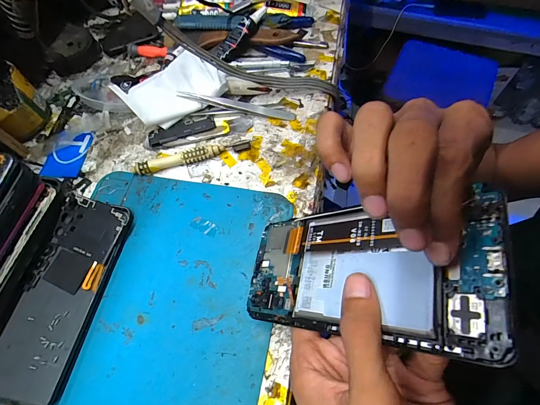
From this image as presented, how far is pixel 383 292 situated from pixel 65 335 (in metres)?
0.245

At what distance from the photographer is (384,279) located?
0.147 m

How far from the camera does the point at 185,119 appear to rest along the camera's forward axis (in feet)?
1.108

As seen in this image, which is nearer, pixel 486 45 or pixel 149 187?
pixel 149 187

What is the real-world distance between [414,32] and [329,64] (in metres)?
0.803

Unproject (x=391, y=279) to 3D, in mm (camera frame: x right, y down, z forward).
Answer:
(58, 36, 144)

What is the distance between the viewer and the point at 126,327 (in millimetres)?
246

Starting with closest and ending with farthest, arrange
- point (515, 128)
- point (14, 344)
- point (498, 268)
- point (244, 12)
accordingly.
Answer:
point (498, 268)
point (14, 344)
point (244, 12)
point (515, 128)

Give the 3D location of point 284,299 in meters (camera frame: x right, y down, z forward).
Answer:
(0.009, 0.063, 0.196)

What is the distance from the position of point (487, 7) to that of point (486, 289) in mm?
1190

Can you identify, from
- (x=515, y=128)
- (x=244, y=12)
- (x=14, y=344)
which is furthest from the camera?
(x=515, y=128)

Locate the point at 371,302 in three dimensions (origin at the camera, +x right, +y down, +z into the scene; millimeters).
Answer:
(47, 46, 140)

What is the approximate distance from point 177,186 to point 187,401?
0.597 ft

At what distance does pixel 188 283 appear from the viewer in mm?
258

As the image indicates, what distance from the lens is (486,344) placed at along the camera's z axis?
0.358ft

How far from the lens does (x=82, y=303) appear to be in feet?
0.825

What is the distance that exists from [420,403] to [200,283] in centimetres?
17.4

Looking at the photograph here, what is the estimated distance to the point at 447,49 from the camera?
2.992 ft

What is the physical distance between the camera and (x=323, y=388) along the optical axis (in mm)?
148

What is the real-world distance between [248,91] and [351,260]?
9.70 inches

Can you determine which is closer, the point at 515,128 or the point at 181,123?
the point at 181,123

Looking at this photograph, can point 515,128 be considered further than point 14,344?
Yes

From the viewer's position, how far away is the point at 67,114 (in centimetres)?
35.0
